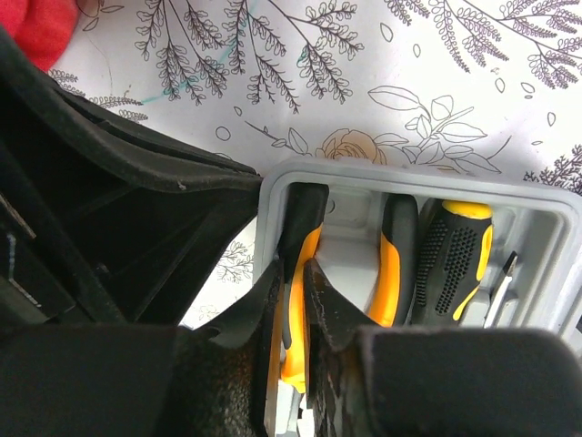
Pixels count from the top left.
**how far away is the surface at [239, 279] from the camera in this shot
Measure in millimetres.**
181

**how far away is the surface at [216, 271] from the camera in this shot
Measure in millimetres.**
181

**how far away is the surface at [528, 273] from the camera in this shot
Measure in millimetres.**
146

